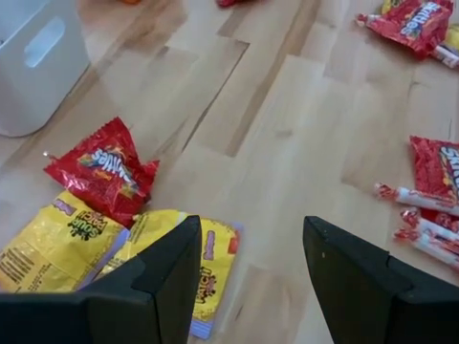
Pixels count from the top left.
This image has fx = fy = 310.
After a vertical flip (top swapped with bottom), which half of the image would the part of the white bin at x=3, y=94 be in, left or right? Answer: left
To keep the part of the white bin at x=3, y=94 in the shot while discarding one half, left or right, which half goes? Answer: right
